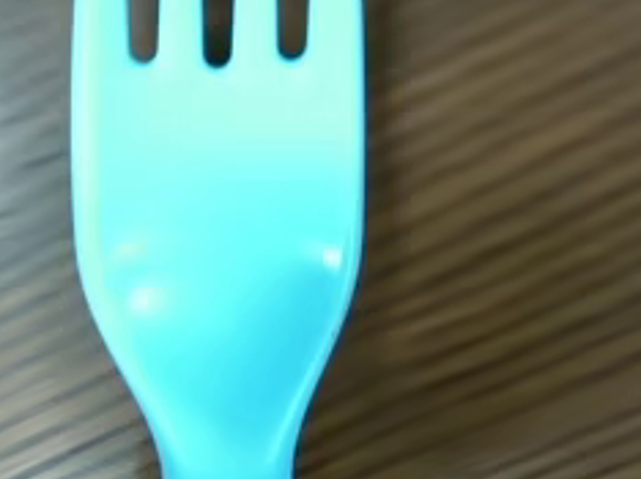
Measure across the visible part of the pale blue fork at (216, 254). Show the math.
Physical size ≈ 2.6 cm
Opposite edges: (78, 254), (360, 254)
Apparent size = 360 − 78 = 282 px
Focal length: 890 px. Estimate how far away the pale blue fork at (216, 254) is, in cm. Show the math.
Depth = focal length × physical size ÷ apparent size = 890 × 2.6 ÷ 282 = 8.2 cm
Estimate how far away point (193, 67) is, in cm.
7.8
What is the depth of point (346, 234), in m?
0.081
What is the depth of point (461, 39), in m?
0.079
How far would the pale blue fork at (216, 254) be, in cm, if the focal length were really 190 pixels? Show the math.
Depth = focal length × physical size ÷ apparent size = 190 × 2.6 ÷ 282 = 1.8 cm
